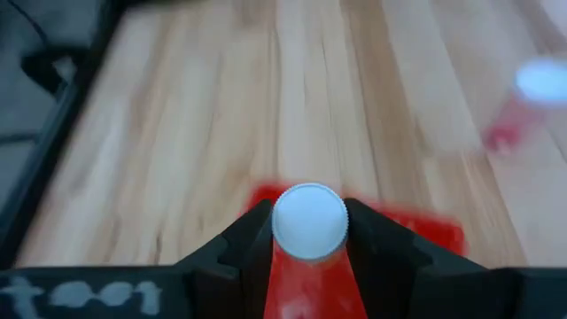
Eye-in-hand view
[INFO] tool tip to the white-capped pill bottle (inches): 0.5
